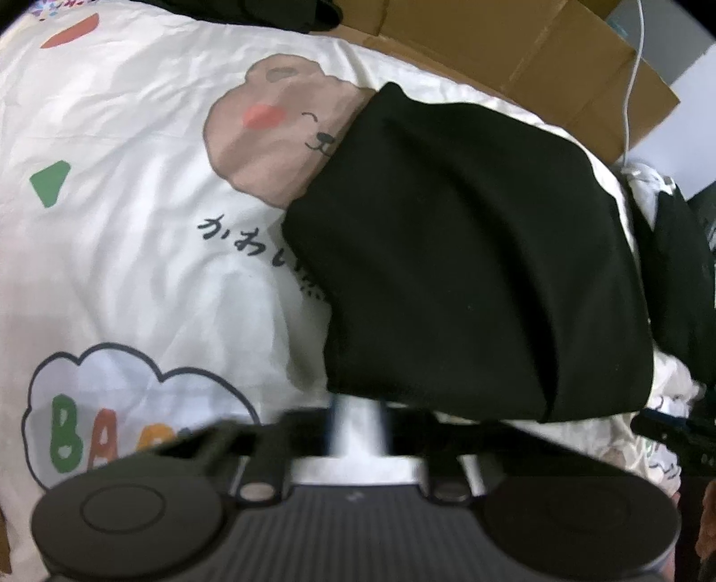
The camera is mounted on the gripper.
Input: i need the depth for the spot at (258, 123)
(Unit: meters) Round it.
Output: The spot at (258, 123) sits about 0.23 m away.
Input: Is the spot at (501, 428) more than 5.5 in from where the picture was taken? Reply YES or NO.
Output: NO
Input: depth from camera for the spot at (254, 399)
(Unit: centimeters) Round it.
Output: It's about 18 cm away.
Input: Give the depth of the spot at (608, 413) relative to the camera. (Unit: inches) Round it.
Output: I'd estimate 8 in.
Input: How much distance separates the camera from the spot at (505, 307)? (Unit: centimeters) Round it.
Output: Approximately 20 cm.
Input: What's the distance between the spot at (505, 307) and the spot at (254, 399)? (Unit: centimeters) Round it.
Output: About 16 cm apart.
